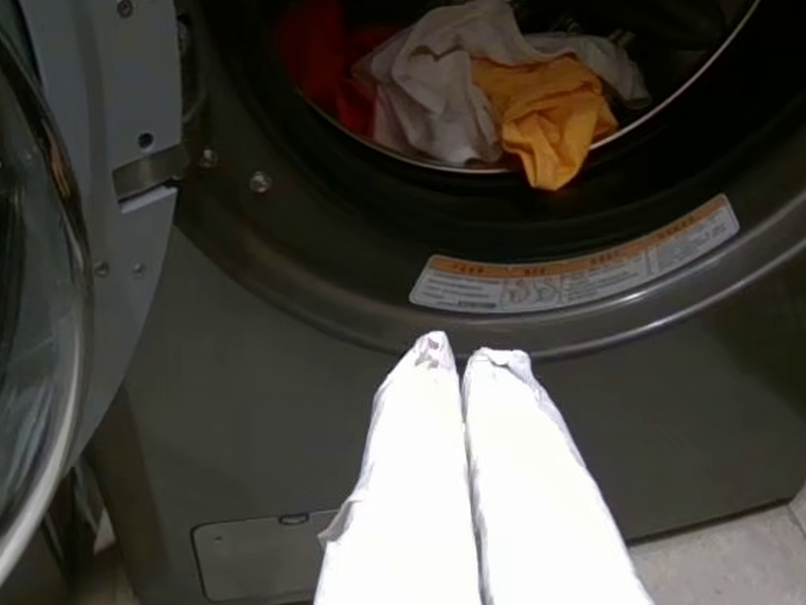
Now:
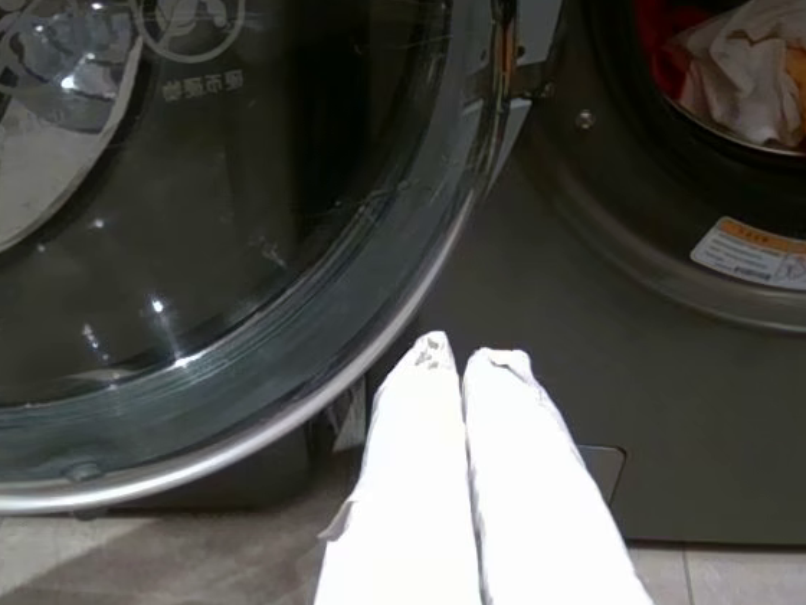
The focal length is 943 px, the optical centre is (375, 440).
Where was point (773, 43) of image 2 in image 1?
[457, 56]
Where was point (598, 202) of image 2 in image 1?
[296, 265]
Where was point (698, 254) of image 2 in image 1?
[417, 296]
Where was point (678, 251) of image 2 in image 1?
[396, 296]
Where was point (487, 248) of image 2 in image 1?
[186, 335]
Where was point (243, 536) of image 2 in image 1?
out of view
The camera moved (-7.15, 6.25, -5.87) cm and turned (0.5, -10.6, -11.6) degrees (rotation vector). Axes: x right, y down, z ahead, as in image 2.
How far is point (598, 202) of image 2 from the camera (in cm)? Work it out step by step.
In image 1: (296, 265)
Lens distortion: small
Without the rotation = (296, 265) rotated by (-0.5, 10.6, 11.6) degrees = (506, 278)
Disparity in x = 506 - 598 = -92 px
Pixels from centre = 506 - 375 = 131 px
Depth = (focal length · move right - pixels from centre · move ahead) / disparity = (943 · (-7.15) - 131 · (-5.87)) / (-92) = (-6742.45 - (-768.97)) / (-92) = -5973.48 / (-92) = 64.9 cm
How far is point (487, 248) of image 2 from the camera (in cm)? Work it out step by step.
In image 1: (186, 335)
Lens distortion: small
Without the rotation = (186, 335) rotated by (-0.5, 10.6, 11.6) degrees = (385, 327)
Disparity in x = 385 - 487 = -102 px
Pixels from centre = 385 - 375 = 10 px
Depth = (focal length · move right - pixels from centre · move ahead) / disparity = (943 · (-7.15) - 10 · (-5.87)) / (-102) = (-6742.45 - (-58.7)) / (-102) = -6683.75 / (-102) = 65.5 cm
